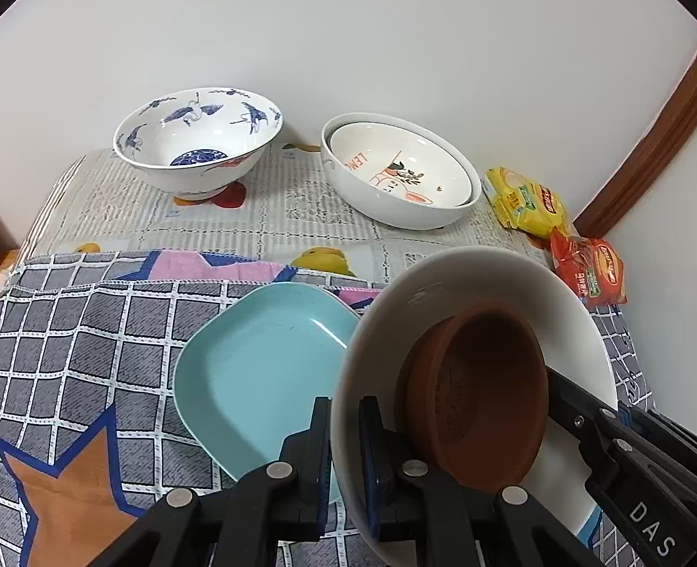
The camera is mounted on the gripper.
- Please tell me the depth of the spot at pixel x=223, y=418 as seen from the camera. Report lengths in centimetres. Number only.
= 19.3
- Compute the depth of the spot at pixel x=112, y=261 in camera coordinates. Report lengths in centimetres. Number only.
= 24.8
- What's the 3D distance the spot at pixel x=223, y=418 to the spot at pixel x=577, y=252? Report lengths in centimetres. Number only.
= 46.7
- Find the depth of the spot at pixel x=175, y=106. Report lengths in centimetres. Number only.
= 31.6
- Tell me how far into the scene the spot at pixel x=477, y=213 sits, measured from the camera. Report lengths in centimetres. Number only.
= 44.5
